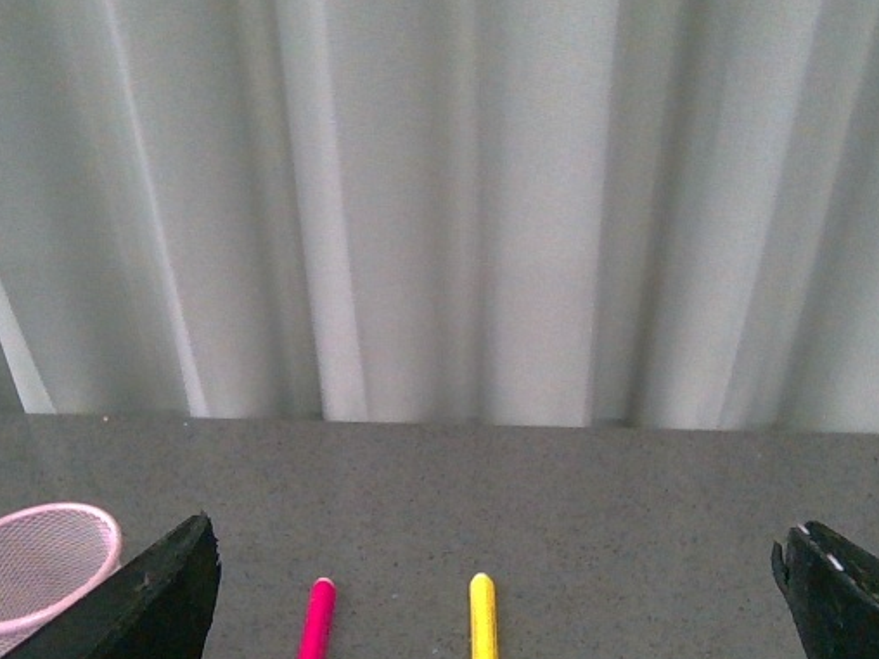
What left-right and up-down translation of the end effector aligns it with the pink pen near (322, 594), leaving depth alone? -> 8.0 centimetres to the left and 27.2 centimetres down should do it.
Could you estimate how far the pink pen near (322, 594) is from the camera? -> Its depth is about 44.7 centimetres.
